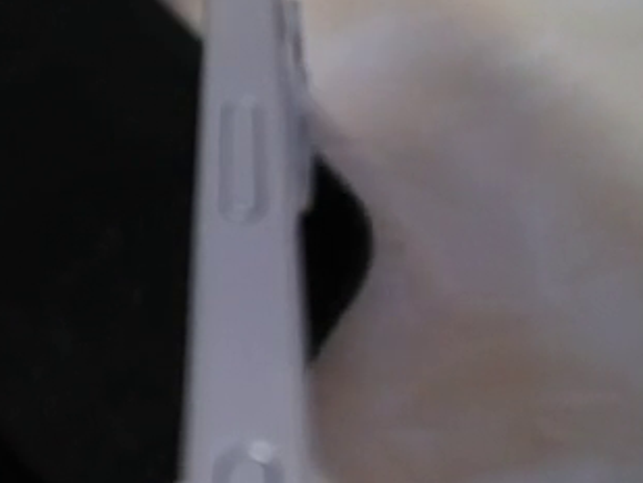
Q: At what distance from the camera does the spot at x=469, y=96 appear in inches?
A: 7.2 inches
Q: What distance is the spot at x=26, y=436 from the camera at in inches?
A: 6.4 inches
Q: Tell me how far into the scene the spot at x=188, y=234 sits, measured from the camera. Measure in inches.
A: 6.8 inches
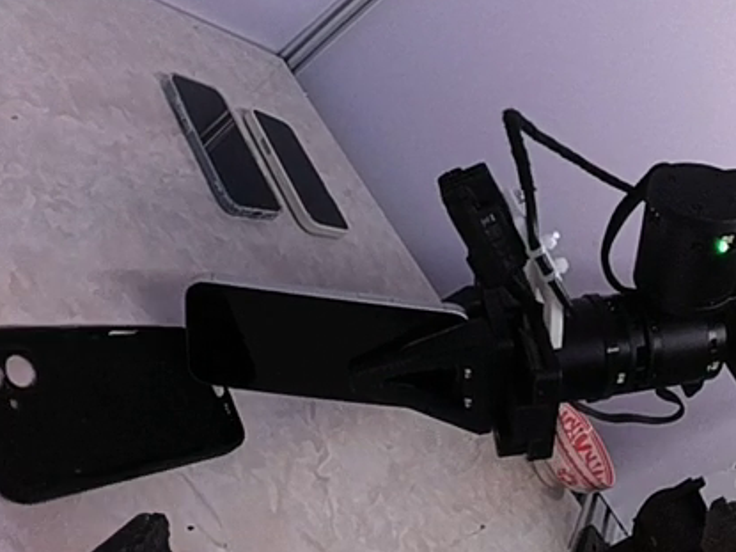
Q: At what distance from the camera does the spot at x=71, y=522 appear in inches?
A: 9.0 inches
Q: What distance is the spot at x=268, y=11 from the camera at in inches?
A: 30.8 inches
Q: Tell me how far into the scene the spot at x=568, y=94 sits, measured from the camera. Measure in inches.
A: 29.2 inches
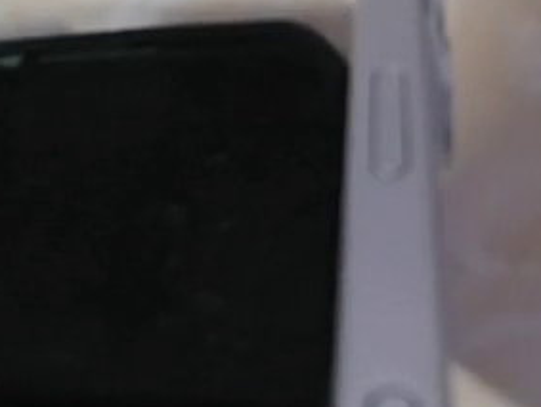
Q: At what distance from the camera does the spot at x=383, y=148 appear in inches?
A: 3.4 inches
Q: What distance is the spot at x=20, y=406 from the camera at in inches?
A: 7.4 inches
Q: Tell me how far into the scene the spot at x=312, y=392 sits, measured from the camera. Measure in inches.
A: 6.7 inches
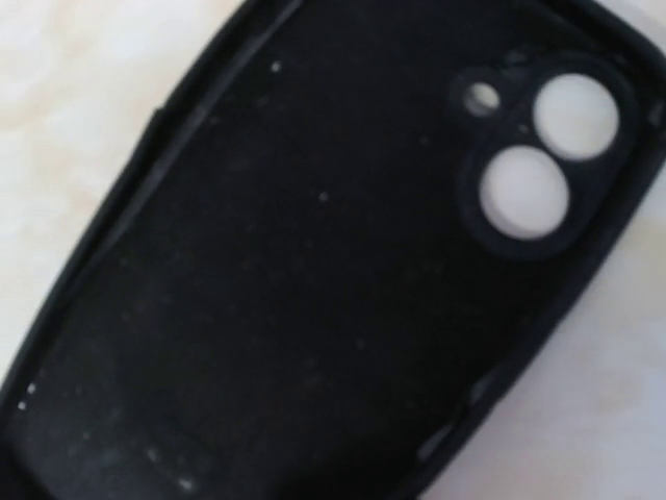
Q: At what distance from the camera does the spot at x=70, y=282 appear in inches?
A: 4.1 inches
Q: What distance is the spot at x=577, y=171 from the camera at in inches?
A: 3.6 inches
Q: Tell me how far into the scene the spot at x=68, y=17 sits, measured from the camera. Measure in inches.
A: 4.3 inches
